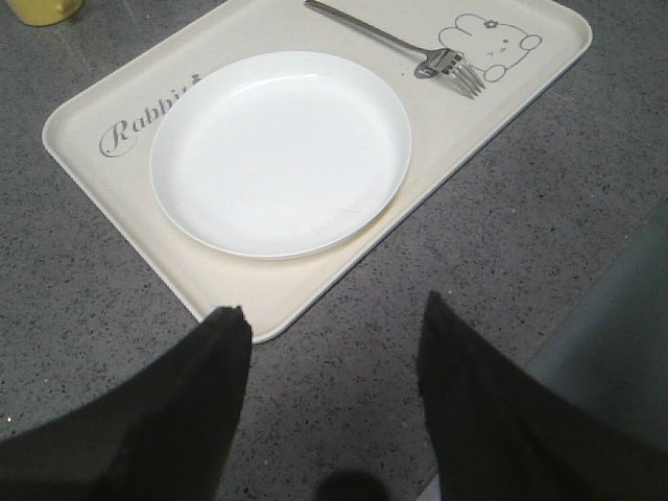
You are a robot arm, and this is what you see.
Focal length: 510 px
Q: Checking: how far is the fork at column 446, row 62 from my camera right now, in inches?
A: 16.1 inches
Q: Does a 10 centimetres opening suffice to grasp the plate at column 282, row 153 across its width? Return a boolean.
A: false
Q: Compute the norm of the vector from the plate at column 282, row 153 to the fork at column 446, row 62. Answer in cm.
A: 15.3 centimetres
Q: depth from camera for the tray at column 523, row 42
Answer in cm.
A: 41.8 centimetres
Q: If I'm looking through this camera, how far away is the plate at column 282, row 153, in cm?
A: 37.6 centimetres
